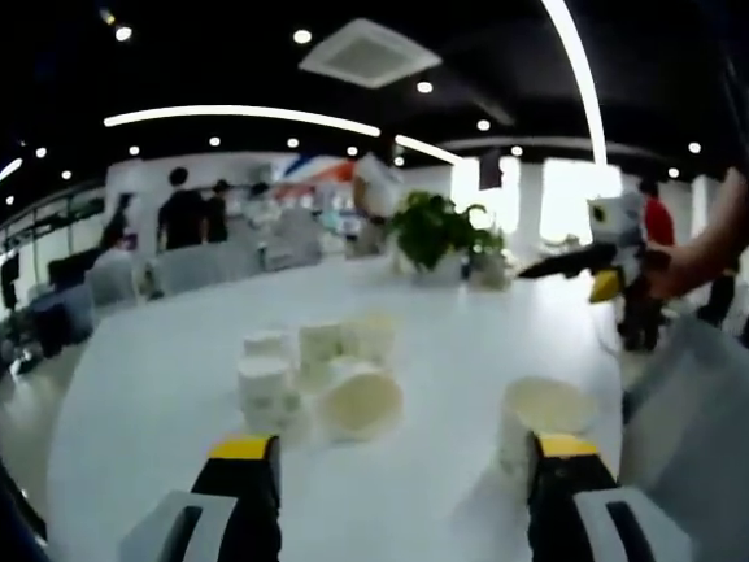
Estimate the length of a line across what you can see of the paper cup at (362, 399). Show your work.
True size ≈ 7.9 cm
Edge pixels: (319, 399), (401, 399)
Size in the image = 401 − 319 = 82 px
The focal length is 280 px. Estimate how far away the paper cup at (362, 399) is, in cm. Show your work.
Distance = focal length × true size / size in the image = 280 × 7.9 / 82 = 27.0 cm
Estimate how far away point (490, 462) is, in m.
0.231
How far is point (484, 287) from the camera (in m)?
0.900
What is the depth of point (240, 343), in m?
0.465
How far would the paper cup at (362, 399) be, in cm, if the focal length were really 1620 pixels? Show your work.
Distance = focal length × true size / size in the image = 1620 × 7.9 / 82 = 156.1 cm
